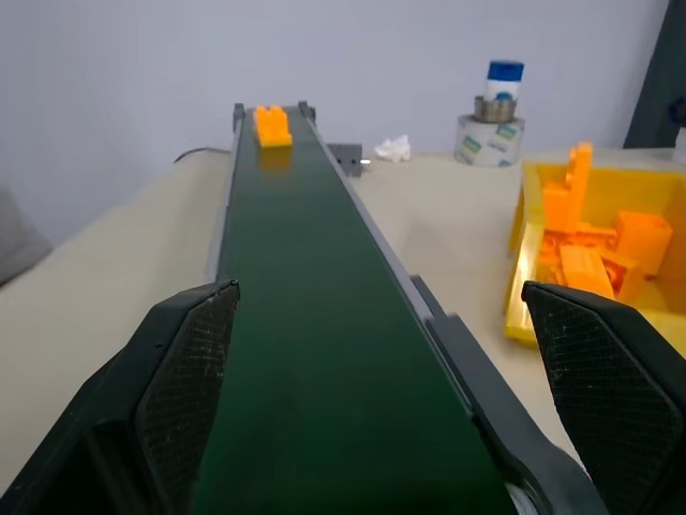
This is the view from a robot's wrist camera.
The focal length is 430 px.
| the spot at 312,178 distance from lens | 334 millimeters |
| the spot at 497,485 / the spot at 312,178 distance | 266 millimeters |
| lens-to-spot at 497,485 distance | 105 millimeters |
